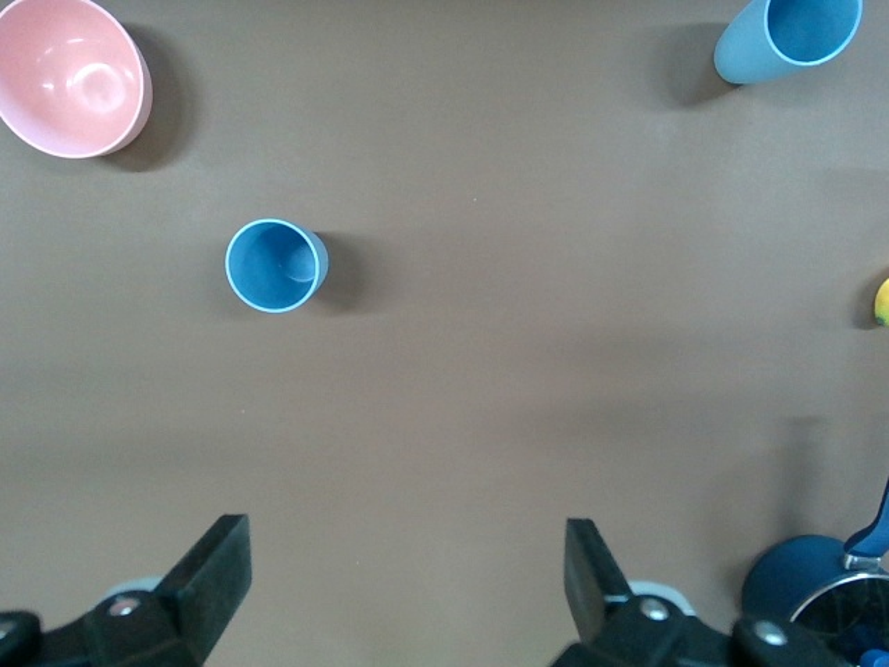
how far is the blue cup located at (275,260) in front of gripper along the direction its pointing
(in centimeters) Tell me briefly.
Around 39.4 cm to go.
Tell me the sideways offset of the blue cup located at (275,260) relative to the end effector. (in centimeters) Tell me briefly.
Maybe 16.0 cm to the left.
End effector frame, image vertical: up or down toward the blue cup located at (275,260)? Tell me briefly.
Move the hand up.
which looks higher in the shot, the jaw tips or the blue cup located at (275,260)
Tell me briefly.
The blue cup located at (275,260) is higher in the shot.
